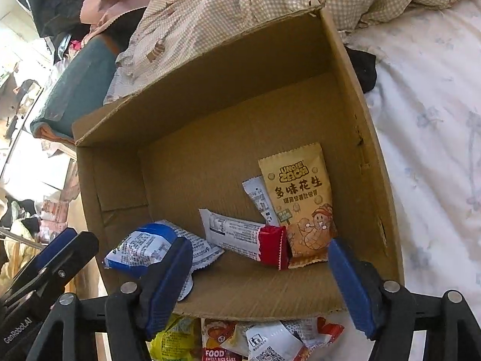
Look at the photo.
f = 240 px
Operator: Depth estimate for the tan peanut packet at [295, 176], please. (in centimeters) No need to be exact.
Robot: 21 cm
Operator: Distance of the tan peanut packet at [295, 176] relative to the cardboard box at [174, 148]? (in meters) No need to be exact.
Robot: 0.15 m
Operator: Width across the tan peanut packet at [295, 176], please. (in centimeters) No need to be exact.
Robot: 5 cm
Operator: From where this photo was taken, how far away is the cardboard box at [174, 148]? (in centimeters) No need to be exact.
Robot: 27 cm
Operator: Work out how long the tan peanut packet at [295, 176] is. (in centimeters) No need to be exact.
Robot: 10 cm
